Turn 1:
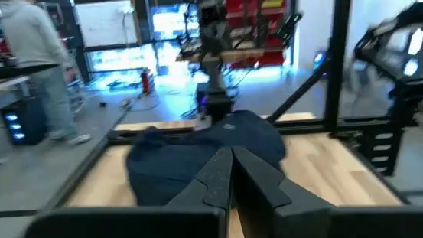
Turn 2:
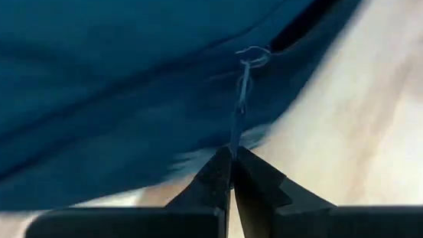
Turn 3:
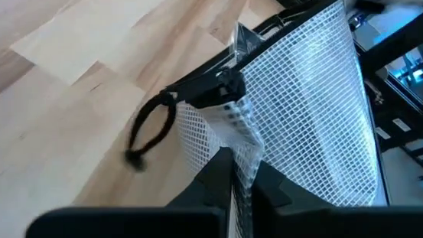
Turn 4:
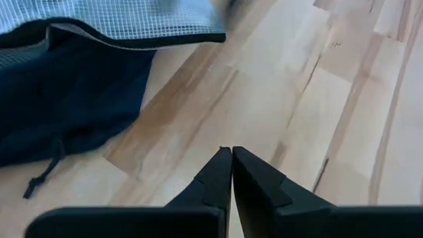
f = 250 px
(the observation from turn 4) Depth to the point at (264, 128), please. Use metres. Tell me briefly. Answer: Roughly 0.25 metres from the viewpoint.
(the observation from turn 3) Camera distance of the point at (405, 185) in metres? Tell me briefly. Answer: 2.47 metres.
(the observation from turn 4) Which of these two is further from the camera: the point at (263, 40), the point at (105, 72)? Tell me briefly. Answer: The point at (263, 40).
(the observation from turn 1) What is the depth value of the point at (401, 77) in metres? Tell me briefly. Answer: Roughly 0.77 metres from the viewpoint.
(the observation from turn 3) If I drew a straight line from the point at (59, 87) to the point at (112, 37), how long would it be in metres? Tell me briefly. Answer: About 0.07 metres, straight-line.
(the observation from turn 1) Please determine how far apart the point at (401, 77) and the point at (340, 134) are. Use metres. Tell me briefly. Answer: Roughly 0.26 metres in a straight line.
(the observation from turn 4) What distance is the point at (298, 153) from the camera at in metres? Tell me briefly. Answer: It's roughly 0.24 metres from the lens.
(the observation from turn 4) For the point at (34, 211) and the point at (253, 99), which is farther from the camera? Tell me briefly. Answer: I think the point at (253, 99).
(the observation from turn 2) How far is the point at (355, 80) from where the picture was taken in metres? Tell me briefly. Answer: About 0.18 metres from the camera.
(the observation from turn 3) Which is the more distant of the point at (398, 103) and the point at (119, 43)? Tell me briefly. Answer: The more distant is the point at (398, 103).
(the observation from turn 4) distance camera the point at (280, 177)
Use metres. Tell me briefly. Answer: About 0.08 metres.
